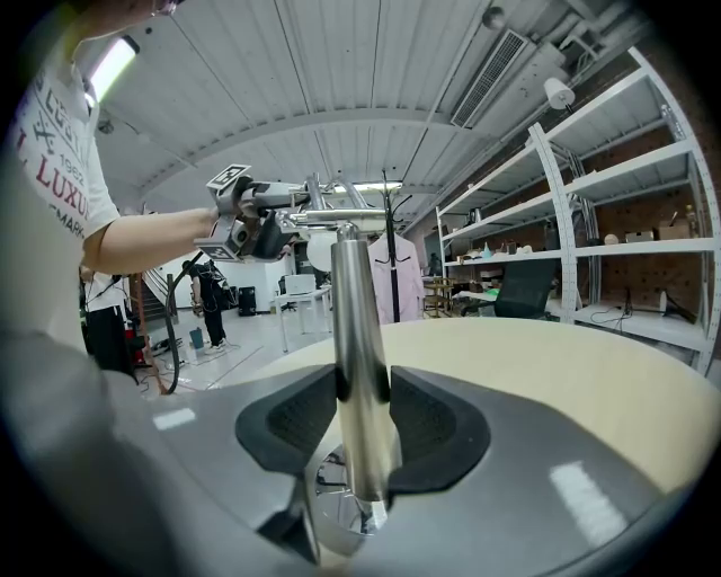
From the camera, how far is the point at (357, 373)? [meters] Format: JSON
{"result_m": 0.08}
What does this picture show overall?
A gripper with black fingers is around a shiny metal tube in a workshop-like room, with a person's arm at the left, a round pale table and tall metal shelves behind.
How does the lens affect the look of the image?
It gives a wide fisheye view, with curved lines and dark corners.
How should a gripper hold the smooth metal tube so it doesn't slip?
Firmly, with fingers on opposite sides
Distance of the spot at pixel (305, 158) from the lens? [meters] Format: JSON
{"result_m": 2.20}
